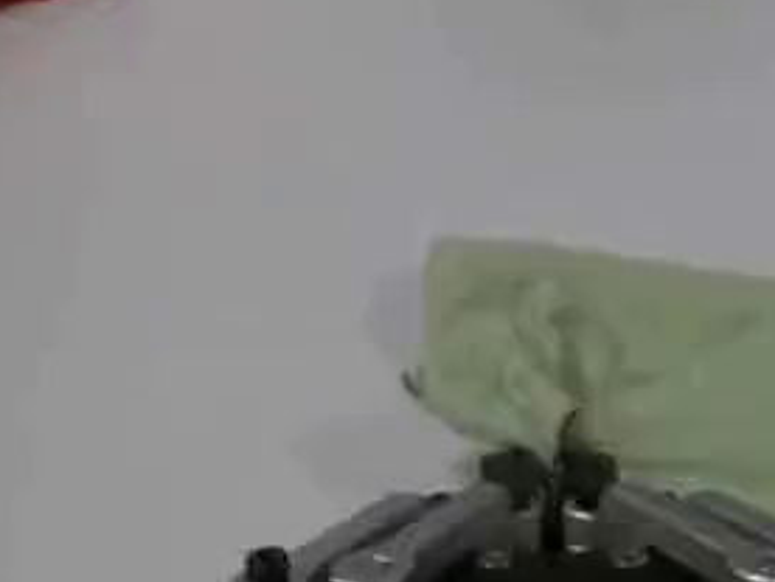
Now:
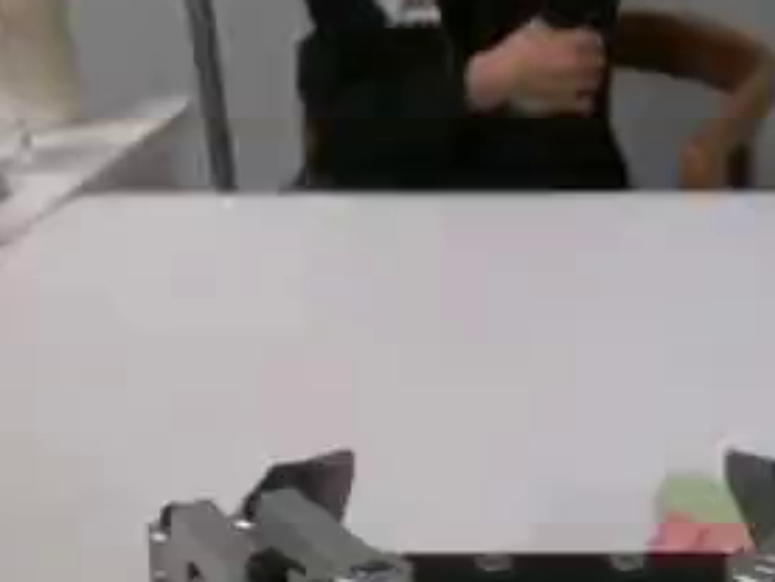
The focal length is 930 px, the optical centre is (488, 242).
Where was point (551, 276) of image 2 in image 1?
[721, 22]
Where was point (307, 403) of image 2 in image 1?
[468, 113]
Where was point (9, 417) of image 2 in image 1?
[170, 106]
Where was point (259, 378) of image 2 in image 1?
[417, 89]
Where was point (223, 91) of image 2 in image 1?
out of view
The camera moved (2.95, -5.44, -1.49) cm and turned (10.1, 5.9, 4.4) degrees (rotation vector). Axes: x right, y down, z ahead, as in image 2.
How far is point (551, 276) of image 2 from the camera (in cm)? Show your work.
Match in image 1: (721, 22)
Lens distortion: small
With the camera's turn undone = (721, 22) rotated by (-10.1, -5.9, -4.4) degrees = (606, 180)
Disparity in y = 180 − 276 = -96 px
Pixels from centre = 180 − 242 = -62 px
Depth = (focal length × move down − pixels from centre × move ahead) ÷ disparity = (930 × (-5.44) − (-62) × (-1.49)) ÷ (-96) = (-5059.2 − 92.38) ÷ (-96) = -5151.58 ÷ (-96) = 53.7 cm
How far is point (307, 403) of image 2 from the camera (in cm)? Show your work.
Match in image 1: (468, 113)
Lens distortion: small
With the camera's turn undone = (468, 113) rotated by (-10.1, -5.9, -4.4) degrees = (369, 283)
Disparity in y = 283 − 403 = -120 px
Pixels from centre = 283 − 242 = 41 px
Depth = (focal length × move down − pixels from centre × move ahead) ÷ disparity = (930 × (-5.44) − 41 × (-1.49)) ÷ (-120) = (-5059.2 − (-61.09)) ÷ (-120) = -4998.11 ÷ (-120) = 41.7 cm
